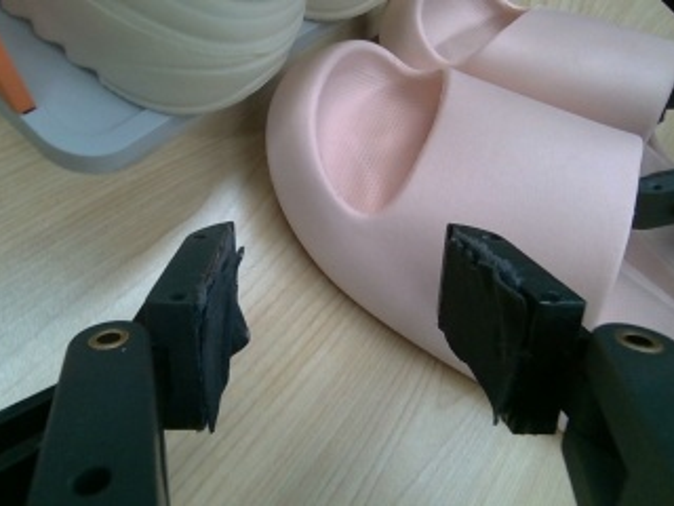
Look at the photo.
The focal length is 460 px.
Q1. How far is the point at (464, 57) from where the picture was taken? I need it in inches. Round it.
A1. 9 in

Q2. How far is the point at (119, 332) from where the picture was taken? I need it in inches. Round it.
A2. 3 in

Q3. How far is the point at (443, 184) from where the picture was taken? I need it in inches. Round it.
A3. 6 in

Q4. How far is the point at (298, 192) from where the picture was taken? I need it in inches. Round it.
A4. 7 in

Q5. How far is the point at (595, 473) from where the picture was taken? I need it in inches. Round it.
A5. 3 in

